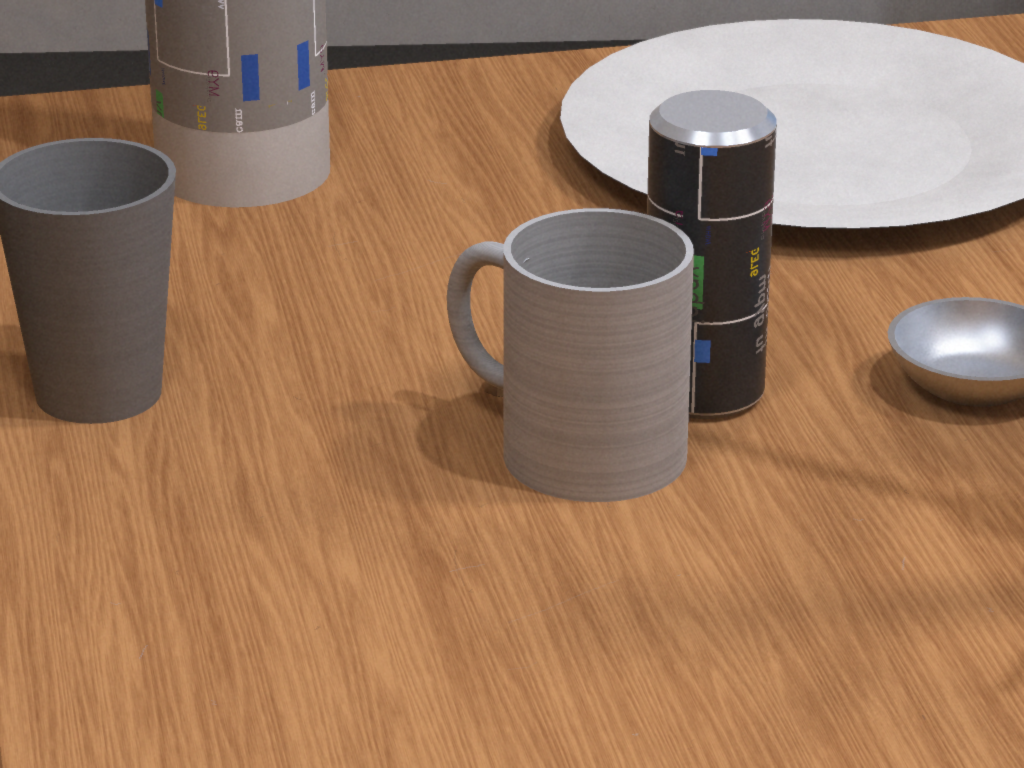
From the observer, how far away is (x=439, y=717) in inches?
43.36

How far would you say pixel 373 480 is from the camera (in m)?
1.252

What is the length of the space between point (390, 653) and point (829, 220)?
0.400m

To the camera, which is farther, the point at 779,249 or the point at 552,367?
the point at 779,249

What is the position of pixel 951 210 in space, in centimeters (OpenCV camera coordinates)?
(21.1, -8.3, 144.6)

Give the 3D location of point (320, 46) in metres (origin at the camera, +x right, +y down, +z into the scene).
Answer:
(-0.094, -0.165, 1.479)

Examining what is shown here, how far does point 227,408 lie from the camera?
1.307 metres

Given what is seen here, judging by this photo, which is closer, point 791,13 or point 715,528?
point 715,528

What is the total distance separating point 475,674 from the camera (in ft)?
3.694

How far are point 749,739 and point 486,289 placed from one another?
0.375m

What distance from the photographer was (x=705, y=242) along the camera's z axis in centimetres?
125.4

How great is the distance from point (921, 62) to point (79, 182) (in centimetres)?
52.0

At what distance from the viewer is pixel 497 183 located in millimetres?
1512

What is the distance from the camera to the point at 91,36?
3839 millimetres

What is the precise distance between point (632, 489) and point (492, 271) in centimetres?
21.9

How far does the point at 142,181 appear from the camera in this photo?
1300 mm

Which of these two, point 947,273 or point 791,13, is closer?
point 947,273
